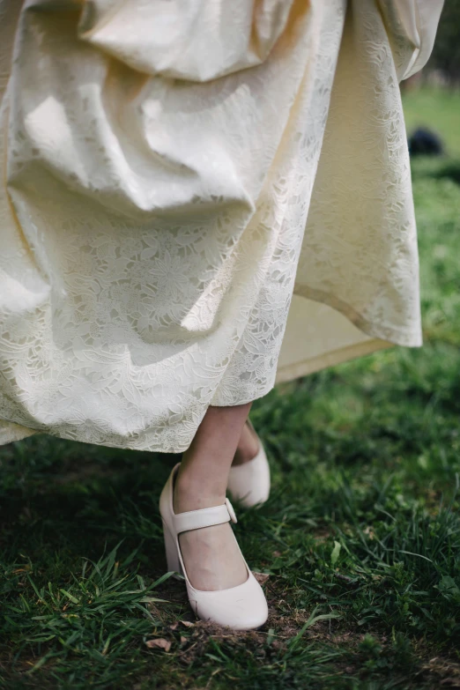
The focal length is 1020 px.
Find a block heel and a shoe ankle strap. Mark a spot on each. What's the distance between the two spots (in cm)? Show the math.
Block heel: at (171, 551), depth: about 121.9 cm
Shoe ankle strap: at (204, 517), depth: about 118.8 cm
Offset in the image plane: about 6.1 cm
Depth offset = 121.9 - 118.8 = 3.1 cm
Straight-line distance = sqrt(offset in the image plane^2 + depth offset^2) = sqrt(6.1^2 + 3.1^2) = 6.8 cm
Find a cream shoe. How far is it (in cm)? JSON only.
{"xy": [219, 600], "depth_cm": 115.1}
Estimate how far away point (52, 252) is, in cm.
110.8
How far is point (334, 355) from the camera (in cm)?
150.6
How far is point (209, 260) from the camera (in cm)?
111.8
